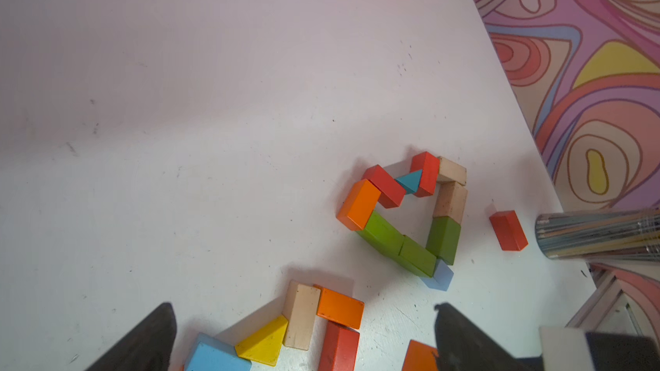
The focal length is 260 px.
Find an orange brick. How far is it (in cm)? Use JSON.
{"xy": [339, 309], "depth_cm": 30.5}
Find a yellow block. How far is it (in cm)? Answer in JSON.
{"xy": [259, 347], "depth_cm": 26.6}
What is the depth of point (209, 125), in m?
0.326
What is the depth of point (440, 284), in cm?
36.6
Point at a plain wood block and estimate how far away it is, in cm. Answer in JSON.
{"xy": [303, 296], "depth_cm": 29.3}
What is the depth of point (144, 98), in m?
0.305
